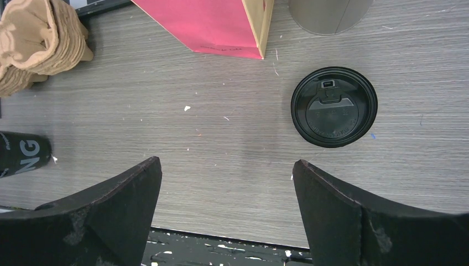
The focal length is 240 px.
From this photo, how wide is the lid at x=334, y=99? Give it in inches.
3.7 in
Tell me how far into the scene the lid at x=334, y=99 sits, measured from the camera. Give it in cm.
28.2 cm
